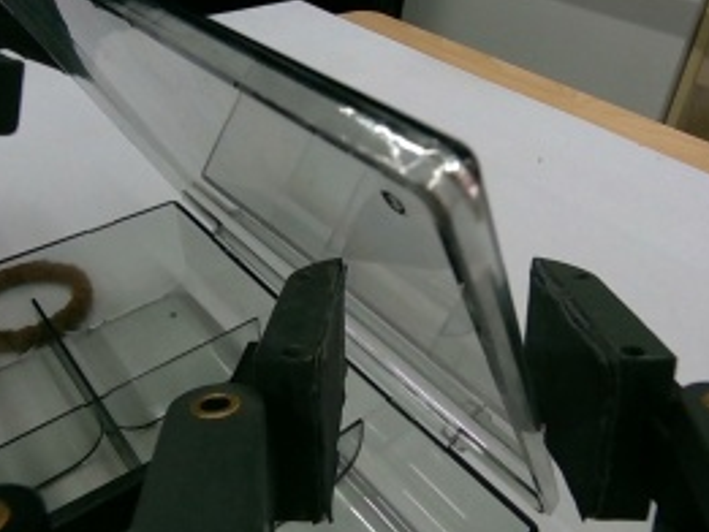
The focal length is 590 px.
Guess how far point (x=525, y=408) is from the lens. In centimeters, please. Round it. Maybe 8 centimeters.
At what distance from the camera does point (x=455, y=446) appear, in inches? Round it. Roughly 6 inches.
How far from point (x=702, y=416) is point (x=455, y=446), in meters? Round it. 0.09 meters or so.
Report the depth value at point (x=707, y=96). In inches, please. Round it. It's about 55 inches away.
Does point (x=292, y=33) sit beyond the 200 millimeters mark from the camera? yes
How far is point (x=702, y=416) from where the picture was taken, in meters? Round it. 0.06 meters or so.
